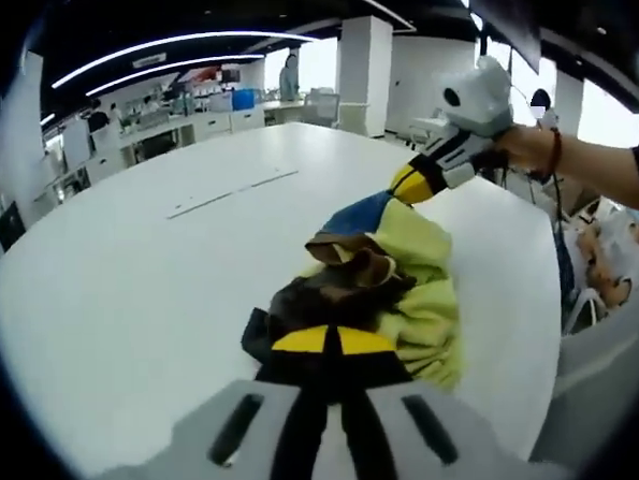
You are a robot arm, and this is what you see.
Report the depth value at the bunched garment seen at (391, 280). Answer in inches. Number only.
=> 6.4
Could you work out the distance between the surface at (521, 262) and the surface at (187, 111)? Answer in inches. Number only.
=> 235.9
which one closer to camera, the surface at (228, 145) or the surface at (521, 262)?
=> surface at (521, 262)
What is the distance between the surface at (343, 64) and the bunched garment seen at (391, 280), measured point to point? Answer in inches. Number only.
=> 198.2
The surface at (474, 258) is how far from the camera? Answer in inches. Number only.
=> 10.6
